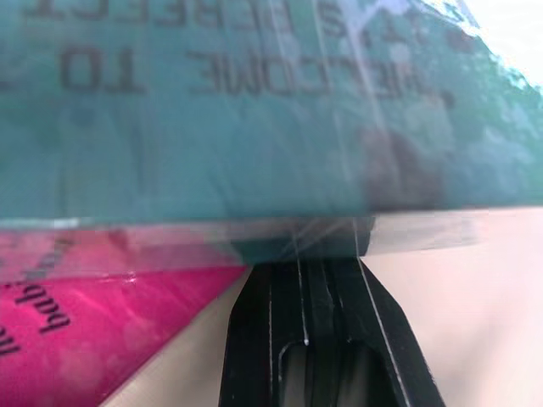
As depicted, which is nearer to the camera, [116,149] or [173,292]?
[116,149]

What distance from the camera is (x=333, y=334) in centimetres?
6.0

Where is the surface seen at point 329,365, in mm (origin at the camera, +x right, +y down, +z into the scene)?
(11, 30, 60)

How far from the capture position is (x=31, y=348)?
0.065 meters

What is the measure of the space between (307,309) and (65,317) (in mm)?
49

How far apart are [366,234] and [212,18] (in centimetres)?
4.8

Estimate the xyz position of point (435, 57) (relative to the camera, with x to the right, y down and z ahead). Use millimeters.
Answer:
(31, -27, 61)

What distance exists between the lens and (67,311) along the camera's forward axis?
2.69 inches

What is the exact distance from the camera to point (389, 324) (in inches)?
2.40

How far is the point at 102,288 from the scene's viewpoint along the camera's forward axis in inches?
2.79

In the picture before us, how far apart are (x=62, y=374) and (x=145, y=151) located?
48 millimetres

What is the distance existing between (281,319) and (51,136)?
0.049 meters

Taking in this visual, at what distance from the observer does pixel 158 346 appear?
7.1cm

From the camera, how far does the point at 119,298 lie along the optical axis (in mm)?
71

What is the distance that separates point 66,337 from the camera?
0.221 ft
